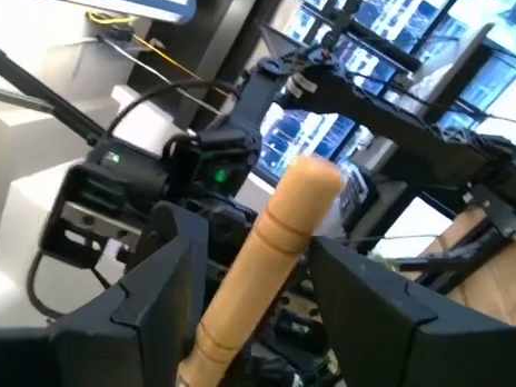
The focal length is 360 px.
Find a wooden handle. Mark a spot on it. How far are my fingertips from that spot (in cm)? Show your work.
Where the fingertips would meet: pixel (258, 247), depth ~ 10.9 cm
Wooden handle: pixel (308, 188), depth ~ 10.0 cm
Forward = object depth - fingertip depth = 10.0 - 10.9 = -0.9 cm
Right of the fingertips ~ 1.3 cm
Down from the fingertips ~ -1.8 cm
Distance = sqrt(forward**2 + right**2 + down**2) = sqrt((-0.9)**2 + 1.3**2 + (-1.8)**2) = 2.4 cm
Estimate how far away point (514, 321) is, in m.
0.446
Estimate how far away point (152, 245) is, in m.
0.188
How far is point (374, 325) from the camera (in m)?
0.071
